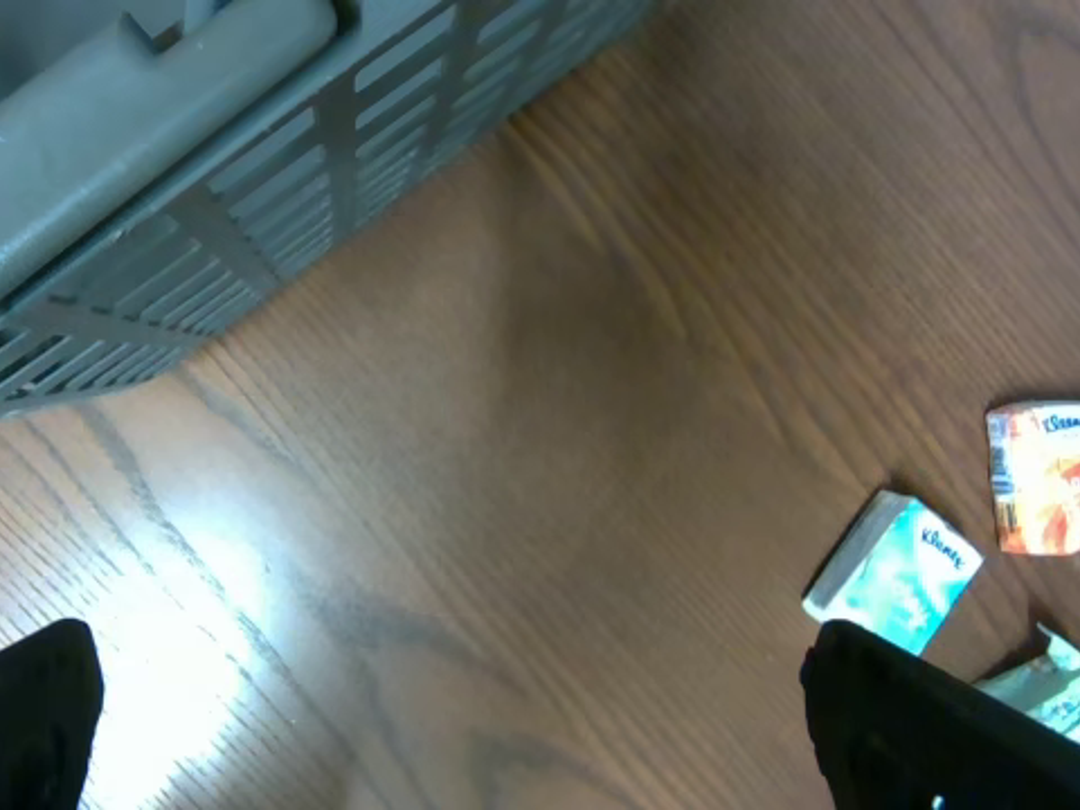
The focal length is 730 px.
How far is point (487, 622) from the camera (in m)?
0.36
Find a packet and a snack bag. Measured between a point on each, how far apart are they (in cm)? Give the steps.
Packet: pixel (903, 563), depth ≈ 34.7 cm
Snack bag: pixel (1054, 437), depth ≈ 35.3 cm
Difference across the image ≈ 9.9 cm
Depth difference = 35.3 - 34.7 = 0.6 cm
Distance = sqrt(difference across the image^2 + depth difference^2) = sqrt(9.9^2 + 0.6^2) = 9.9 cm
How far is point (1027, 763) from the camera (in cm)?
6.0
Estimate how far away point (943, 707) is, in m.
0.07
